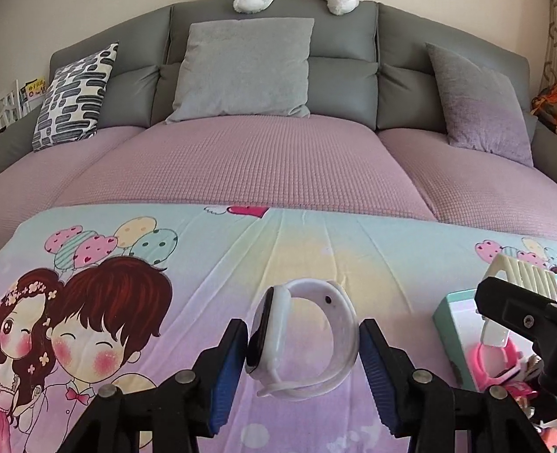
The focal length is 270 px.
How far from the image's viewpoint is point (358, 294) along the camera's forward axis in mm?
232

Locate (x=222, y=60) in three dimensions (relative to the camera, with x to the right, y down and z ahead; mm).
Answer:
(-165, -476, 653)

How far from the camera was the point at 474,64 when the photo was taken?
2.052 feet

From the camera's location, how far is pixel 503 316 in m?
0.081

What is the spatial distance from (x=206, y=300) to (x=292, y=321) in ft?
0.255

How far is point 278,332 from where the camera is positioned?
0.097 metres

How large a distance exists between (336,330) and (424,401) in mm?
68

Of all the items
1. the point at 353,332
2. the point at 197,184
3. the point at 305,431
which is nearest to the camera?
the point at 353,332

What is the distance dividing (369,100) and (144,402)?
0.936m

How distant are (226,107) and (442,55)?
2.332ft

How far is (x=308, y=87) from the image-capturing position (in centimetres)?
74.6

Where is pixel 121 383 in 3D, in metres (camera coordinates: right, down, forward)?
(-0.128, 0.118, 0.160)

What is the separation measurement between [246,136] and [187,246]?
347 mm

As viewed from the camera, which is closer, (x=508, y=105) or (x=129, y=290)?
(x=129, y=290)

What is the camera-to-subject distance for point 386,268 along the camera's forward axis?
0.258 metres

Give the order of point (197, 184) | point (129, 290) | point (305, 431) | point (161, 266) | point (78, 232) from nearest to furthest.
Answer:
point (305, 431) → point (129, 290) → point (161, 266) → point (78, 232) → point (197, 184)

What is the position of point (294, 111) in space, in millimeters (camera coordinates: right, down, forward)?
(38, -314, 691)

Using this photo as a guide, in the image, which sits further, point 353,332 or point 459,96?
point 459,96

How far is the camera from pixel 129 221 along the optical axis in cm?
32.3

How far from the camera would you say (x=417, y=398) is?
5.8 centimetres

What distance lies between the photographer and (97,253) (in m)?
0.268

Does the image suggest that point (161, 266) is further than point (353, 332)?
Yes

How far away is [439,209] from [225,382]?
1.546ft
